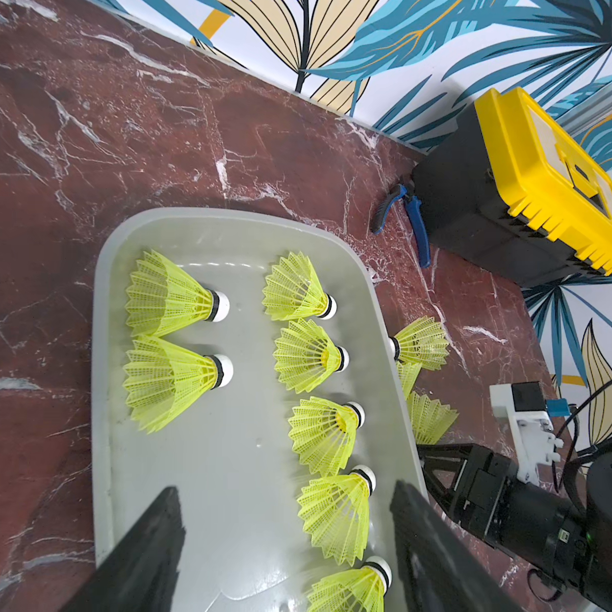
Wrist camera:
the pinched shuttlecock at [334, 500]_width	0.061 meters
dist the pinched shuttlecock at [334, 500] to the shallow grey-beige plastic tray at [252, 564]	0.081 meters
